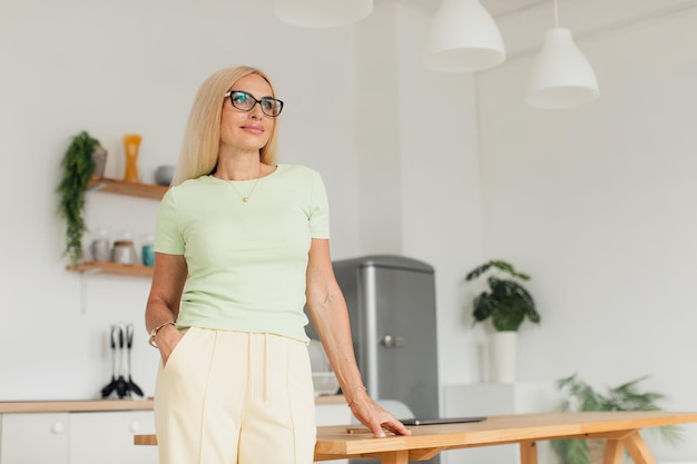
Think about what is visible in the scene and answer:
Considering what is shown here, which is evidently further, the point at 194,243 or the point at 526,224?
the point at 526,224

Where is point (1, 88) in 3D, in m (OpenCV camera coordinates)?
(-1.46, -0.61, 4.00)

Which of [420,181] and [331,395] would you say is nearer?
[331,395]

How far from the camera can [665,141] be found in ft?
16.6

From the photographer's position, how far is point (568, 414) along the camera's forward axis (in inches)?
116

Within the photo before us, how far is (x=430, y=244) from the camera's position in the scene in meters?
5.43

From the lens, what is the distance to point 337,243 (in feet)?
17.6

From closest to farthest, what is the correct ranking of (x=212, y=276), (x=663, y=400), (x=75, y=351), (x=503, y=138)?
(x=212, y=276) → (x=75, y=351) → (x=663, y=400) → (x=503, y=138)

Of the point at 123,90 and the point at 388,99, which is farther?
the point at 388,99

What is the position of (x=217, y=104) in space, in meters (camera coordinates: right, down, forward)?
(-0.26, -0.25, 1.86)

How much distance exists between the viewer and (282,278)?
5.75 feet

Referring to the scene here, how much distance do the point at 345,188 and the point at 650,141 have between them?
5.58 ft

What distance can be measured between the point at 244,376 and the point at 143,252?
2705 millimetres

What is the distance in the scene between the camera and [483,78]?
5.93 meters

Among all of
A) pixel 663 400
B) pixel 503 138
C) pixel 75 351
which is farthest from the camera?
pixel 503 138

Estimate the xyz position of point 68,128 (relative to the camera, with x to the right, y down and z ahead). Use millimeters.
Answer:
(-1232, -455, 4168)

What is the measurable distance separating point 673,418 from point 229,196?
1.63 m

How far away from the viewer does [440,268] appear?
5.48 m

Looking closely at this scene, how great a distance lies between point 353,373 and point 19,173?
2598 mm

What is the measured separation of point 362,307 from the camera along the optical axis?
4.64 metres

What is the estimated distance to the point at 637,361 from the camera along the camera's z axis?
5027 mm

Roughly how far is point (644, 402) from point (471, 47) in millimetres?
2613

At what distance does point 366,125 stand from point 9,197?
2.25m
